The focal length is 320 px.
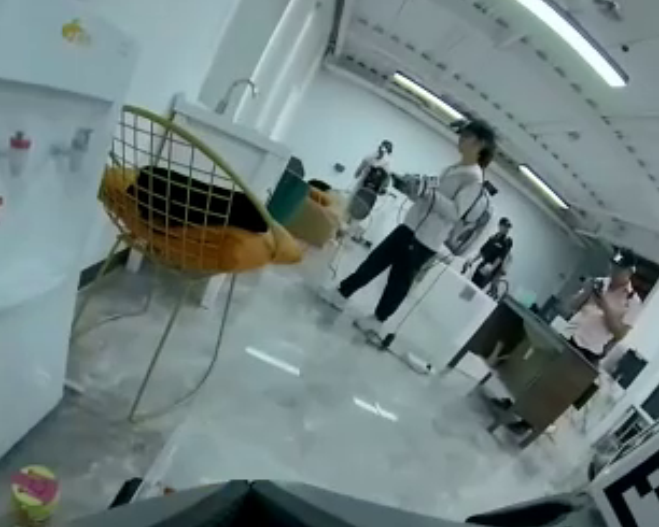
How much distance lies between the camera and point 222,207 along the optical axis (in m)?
0.572

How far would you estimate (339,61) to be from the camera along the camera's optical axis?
14.841 ft

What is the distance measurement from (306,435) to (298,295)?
1.199 metres

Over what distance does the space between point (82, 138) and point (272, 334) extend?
127.8 cm

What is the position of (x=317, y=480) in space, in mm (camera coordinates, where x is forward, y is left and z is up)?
(871, 7, -662)

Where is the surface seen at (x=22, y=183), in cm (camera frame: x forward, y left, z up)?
(29.8, 37.1, 12.2)

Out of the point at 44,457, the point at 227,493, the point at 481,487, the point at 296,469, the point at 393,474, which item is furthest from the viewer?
the point at 481,487

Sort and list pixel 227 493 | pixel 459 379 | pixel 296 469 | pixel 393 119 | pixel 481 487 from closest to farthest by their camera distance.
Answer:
pixel 227 493, pixel 296 469, pixel 481 487, pixel 459 379, pixel 393 119

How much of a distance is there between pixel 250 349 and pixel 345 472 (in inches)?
24.58

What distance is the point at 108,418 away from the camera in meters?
0.645

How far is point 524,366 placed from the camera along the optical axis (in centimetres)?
216.6

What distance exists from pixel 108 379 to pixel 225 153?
93.8cm

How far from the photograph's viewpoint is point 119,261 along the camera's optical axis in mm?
1282

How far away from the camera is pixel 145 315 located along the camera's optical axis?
43.66 inches

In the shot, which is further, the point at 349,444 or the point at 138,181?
the point at 349,444

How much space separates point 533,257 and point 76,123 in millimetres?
6183

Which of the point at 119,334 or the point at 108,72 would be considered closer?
the point at 108,72

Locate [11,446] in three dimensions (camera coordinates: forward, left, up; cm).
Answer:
(40.1, 65.6, -37.0)

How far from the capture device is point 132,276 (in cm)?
129.2

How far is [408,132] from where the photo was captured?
474.2 centimetres

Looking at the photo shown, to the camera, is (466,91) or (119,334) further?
(466,91)

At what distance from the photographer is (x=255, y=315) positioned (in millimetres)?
1598

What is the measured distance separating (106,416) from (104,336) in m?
0.339
